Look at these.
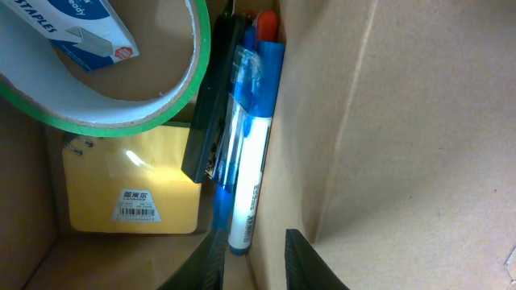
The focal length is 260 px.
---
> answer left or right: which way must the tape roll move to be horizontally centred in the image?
right
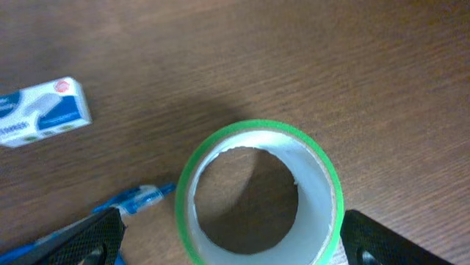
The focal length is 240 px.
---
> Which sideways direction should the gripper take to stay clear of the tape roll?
left
